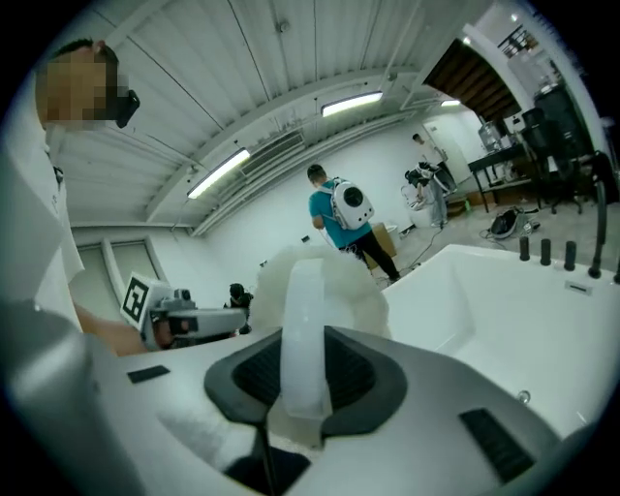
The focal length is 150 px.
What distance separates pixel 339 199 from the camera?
3.963 ft

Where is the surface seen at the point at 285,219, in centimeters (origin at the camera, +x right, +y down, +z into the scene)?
(-52.9, -75.6, 298.0)

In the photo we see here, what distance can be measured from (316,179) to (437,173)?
7.488 ft

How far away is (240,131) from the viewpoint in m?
1.414

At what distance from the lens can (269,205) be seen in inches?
116.34

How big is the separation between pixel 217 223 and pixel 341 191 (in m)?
3.009

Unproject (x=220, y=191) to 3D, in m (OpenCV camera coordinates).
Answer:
(-1.846, -1.318, 2.576)

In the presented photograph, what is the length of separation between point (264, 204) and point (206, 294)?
7.115 feet

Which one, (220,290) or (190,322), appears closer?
(190,322)

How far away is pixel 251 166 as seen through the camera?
222.0 centimetres

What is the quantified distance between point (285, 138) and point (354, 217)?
202.4 centimetres

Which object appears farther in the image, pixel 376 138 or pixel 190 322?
pixel 376 138

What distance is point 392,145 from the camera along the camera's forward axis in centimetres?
262.3

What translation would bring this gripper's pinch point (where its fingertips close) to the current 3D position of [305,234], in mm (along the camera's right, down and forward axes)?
(-95, -481, 2902)

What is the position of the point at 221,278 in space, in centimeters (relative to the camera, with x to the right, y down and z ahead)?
(-202.3, 52.0, 299.8)

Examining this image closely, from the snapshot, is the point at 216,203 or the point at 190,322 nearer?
the point at 190,322

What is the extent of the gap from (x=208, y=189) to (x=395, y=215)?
3.863 metres

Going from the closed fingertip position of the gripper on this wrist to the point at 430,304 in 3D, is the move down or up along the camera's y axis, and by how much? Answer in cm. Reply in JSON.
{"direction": "down", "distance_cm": 22.3}

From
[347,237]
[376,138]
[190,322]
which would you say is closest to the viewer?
[190,322]

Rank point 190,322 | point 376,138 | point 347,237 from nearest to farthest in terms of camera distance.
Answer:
point 190,322 < point 347,237 < point 376,138

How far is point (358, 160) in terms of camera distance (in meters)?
2.738

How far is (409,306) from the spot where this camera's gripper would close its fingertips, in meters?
0.841

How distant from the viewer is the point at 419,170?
6.470 feet

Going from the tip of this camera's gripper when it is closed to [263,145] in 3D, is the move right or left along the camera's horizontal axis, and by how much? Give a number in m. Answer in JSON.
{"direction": "left", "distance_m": 0.751}

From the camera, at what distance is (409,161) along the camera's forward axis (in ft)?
8.713

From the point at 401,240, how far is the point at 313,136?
9.387 feet

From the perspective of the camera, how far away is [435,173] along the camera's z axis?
1.860 meters
